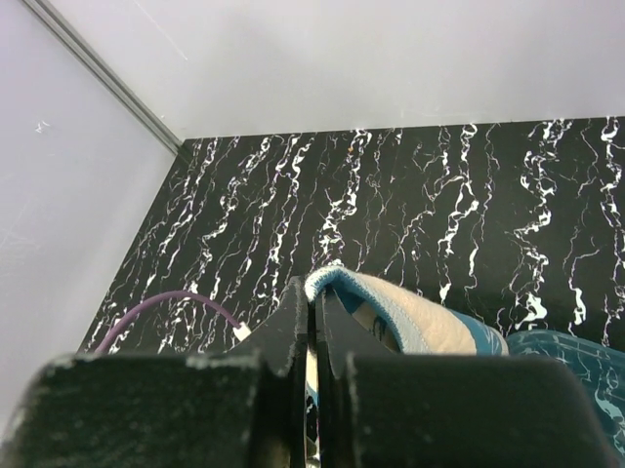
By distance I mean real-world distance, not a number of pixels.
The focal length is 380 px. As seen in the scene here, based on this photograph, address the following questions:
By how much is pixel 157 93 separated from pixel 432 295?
0.757 meters

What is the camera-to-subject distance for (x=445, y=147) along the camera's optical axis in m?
0.722

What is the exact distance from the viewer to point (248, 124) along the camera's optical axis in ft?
2.980

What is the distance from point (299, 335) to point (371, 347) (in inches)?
0.74

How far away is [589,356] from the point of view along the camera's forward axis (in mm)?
486

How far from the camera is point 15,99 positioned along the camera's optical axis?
0.710 metres

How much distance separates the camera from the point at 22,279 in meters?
0.747

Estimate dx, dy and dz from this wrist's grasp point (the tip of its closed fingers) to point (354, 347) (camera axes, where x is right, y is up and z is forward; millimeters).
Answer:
(10, -4, -66)

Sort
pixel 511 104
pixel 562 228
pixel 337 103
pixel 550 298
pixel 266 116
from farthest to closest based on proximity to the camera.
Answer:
pixel 266 116, pixel 337 103, pixel 511 104, pixel 562 228, pixel 550 298

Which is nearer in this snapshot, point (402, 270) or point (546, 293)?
point (546, 293)

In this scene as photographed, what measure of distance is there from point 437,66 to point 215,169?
549mm

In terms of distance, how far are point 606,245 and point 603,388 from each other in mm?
202

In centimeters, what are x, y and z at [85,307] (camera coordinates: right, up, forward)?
(-52.3, -15.7, 85.8)

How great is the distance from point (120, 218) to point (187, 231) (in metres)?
0.197

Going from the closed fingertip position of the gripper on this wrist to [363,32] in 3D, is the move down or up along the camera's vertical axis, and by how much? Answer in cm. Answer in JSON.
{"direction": "up", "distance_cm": 35.3}

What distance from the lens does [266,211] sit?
804 millimetres

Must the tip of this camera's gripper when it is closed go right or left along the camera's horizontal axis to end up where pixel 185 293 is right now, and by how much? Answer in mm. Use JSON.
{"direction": "left", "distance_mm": 256}

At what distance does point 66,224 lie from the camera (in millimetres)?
813

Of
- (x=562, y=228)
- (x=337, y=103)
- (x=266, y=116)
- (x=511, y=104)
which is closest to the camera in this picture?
(x=562, y=228)

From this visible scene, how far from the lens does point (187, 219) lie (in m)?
0.878

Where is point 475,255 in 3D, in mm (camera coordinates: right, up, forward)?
(251, -28, 602)

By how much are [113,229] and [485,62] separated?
0.856m

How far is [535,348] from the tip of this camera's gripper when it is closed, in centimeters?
41.1

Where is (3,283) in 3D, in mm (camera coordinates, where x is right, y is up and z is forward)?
(-593, -85, 717)

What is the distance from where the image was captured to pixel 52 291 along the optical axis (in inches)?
31.38

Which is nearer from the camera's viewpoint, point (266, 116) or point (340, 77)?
point (340, 77)

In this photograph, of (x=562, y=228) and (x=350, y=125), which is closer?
(x=562, y=228)
